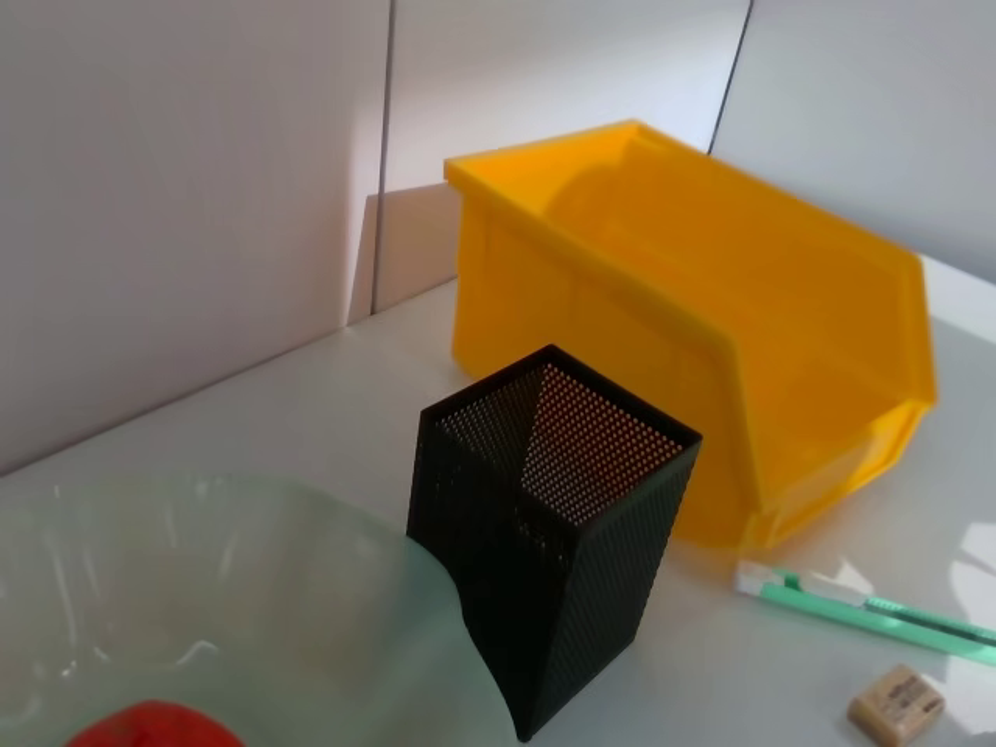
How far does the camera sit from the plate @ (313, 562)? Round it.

35 cm

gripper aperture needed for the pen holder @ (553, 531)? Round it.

10 cm

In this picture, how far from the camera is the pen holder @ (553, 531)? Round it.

29 cm

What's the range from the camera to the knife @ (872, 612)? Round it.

41 cm

